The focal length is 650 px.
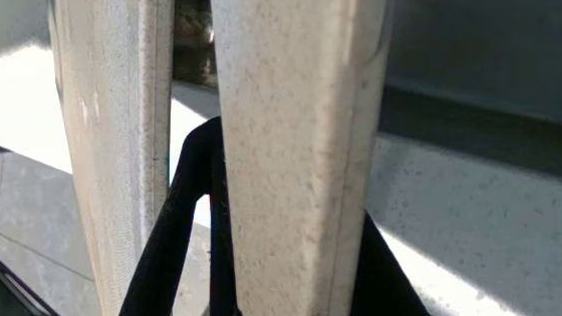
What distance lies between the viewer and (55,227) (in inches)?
69.29

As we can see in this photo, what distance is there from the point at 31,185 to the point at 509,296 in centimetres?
164.6

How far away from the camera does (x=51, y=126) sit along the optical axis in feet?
1.797

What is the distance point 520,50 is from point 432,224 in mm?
239

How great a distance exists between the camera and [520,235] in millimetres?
384

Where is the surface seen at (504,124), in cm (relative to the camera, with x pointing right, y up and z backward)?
(16.6, 2.5, -52.5)

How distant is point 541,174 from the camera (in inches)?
15.01

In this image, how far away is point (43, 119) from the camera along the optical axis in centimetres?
55.2

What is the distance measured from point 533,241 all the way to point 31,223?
5.475 ft

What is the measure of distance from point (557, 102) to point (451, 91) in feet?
0.275

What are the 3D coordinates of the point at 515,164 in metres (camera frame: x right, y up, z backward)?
(0.130, -0.003, -0.391)

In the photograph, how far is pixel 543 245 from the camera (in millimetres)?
379

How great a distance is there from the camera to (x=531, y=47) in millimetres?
570

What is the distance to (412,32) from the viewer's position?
2.003 feet
